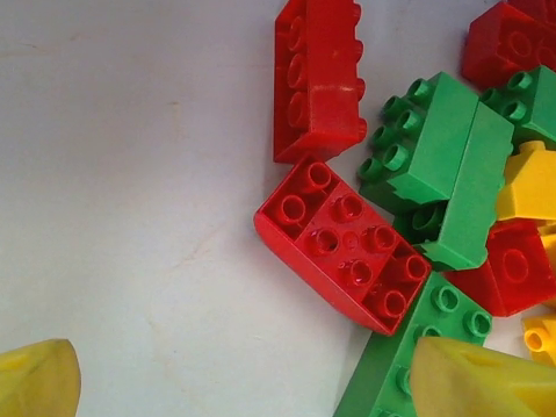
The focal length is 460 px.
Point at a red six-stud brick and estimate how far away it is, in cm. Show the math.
Location: (341, 245)
Edges: (278, 188), (407, 307)
Size in the image = sqrt((407 - 278)^2 + (307 - 188)^2) = 176 px
Real size ≈ 6.1 cm
Distance = focal length * real size / size in the image = 460 * 6.1 / 176 = 15.9 cm
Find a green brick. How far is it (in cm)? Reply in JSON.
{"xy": [399, 373], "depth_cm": 15.3}
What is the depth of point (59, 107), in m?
0.16
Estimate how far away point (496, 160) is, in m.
0.17
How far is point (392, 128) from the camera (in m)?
0.18
